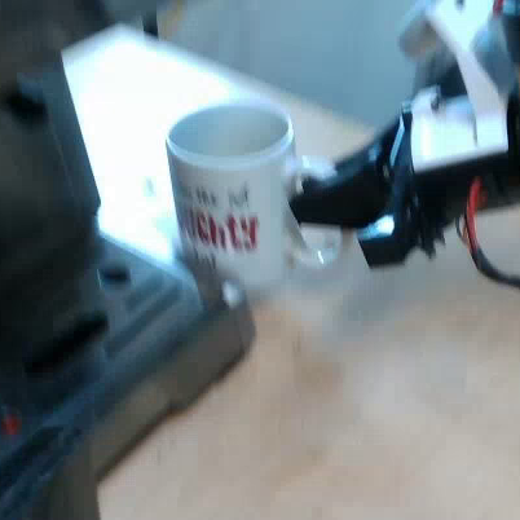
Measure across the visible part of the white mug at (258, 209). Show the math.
Actual size ≈ 13.6 cm
Endpoints: (235, 102), (275, 285)
Size in pixels = √((275 − 235)² + (285 − 102)²) = 187 px
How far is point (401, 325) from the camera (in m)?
0.543
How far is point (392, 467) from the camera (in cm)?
45.6
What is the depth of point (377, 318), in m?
0.547
